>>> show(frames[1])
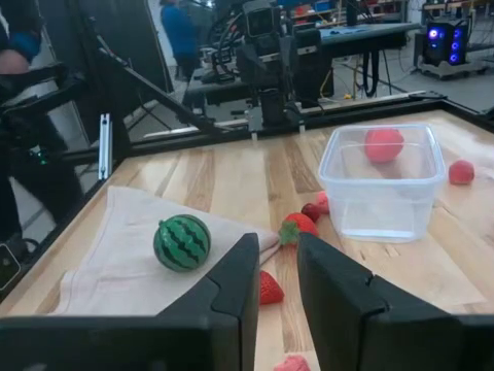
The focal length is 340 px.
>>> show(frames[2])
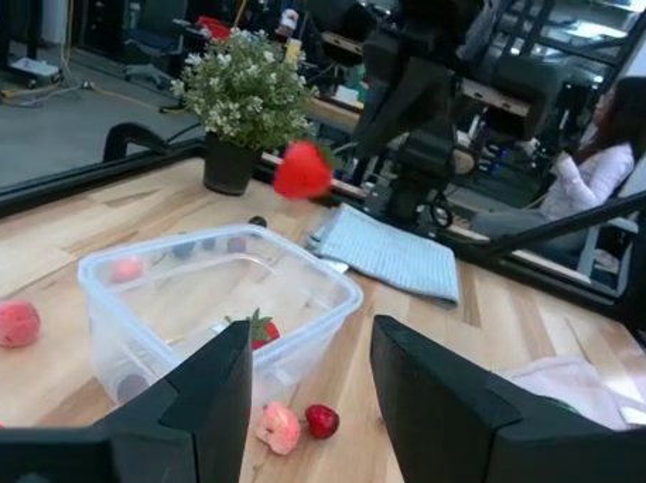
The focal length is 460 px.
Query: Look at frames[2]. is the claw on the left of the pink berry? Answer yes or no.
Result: no
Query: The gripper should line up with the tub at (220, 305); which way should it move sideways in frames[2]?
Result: left
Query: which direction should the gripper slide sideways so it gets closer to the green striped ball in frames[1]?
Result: left
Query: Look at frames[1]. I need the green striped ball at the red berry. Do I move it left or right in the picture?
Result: right
